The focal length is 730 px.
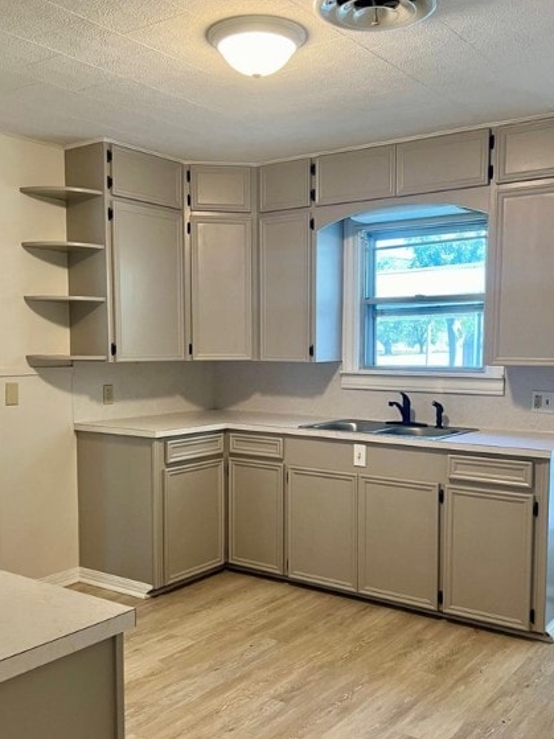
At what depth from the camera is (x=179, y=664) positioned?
3.12 meters

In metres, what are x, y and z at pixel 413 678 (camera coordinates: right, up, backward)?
(0.57, -1.30, -2.99)

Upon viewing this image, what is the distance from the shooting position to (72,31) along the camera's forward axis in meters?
2.63

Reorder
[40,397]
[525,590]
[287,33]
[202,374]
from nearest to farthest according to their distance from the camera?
1. [287,33]
2. [525,590]
3. [40,397]
4. [202,374]

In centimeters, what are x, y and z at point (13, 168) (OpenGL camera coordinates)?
(-140, 107, -394)

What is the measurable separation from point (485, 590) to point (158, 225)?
8.84 ft

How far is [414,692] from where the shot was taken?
2.87 metres

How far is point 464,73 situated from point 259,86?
2.77 ft

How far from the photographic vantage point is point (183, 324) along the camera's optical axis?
4.47 metres

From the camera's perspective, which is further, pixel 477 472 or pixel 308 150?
pixel 308 150

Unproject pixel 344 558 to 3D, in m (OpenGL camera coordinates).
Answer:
(0.37, -1.04, -3.96)

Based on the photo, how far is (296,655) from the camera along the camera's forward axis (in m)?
3.22

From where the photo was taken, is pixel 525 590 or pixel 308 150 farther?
pixel 308 150

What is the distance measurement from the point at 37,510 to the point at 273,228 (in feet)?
7.13

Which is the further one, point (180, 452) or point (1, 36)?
point (180, 452)

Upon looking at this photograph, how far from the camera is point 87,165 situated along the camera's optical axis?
4074mm

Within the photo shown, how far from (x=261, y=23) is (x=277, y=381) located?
2.73m

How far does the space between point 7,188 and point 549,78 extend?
8.80 ft

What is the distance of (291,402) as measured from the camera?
4.87 m

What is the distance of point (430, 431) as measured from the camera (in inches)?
163

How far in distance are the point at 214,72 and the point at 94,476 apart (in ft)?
7.61

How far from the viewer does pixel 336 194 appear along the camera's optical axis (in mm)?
4245

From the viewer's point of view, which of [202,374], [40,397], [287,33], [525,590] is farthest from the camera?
[202,374]
